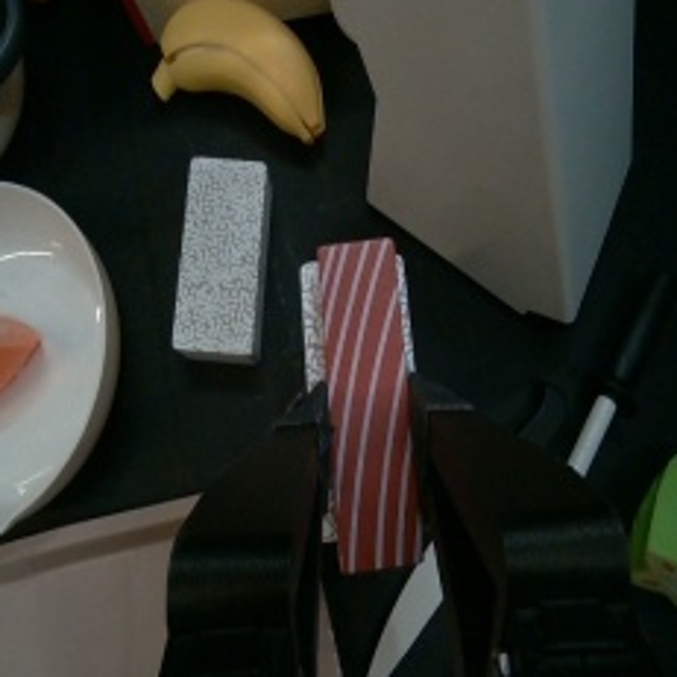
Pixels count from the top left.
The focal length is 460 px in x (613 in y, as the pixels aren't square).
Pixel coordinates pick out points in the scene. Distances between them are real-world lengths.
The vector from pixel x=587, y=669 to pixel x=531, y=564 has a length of 0.013 m.
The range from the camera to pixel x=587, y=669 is 0.065 m.
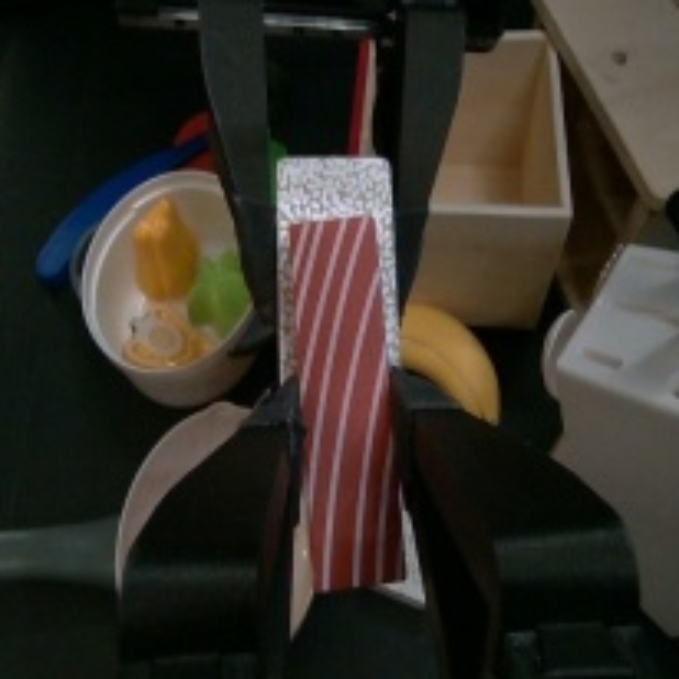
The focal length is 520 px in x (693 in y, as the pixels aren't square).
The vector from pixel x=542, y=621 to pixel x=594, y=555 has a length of 0.010 m.
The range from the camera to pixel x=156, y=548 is 0.076 m.
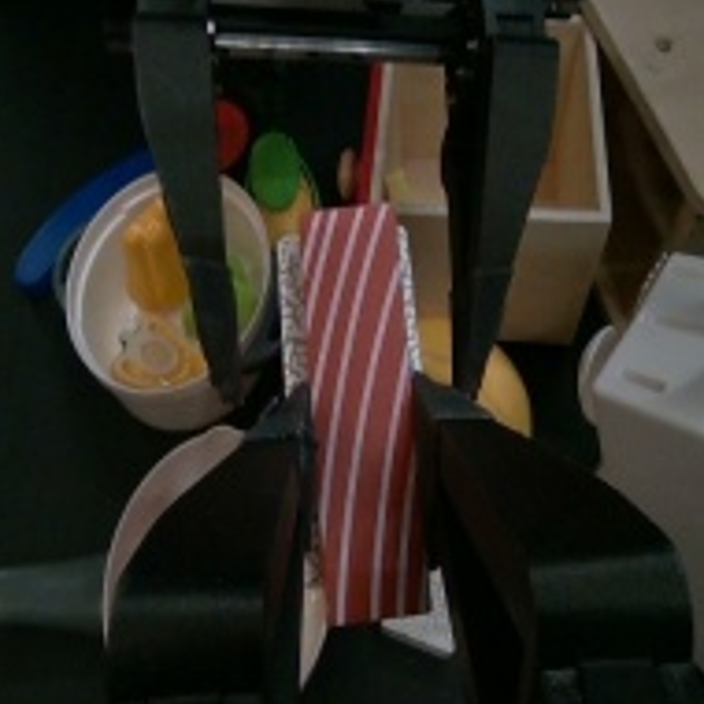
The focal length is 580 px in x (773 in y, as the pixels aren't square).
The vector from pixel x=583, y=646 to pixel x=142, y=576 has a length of 0.057 m.
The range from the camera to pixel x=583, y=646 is 0.073 m.
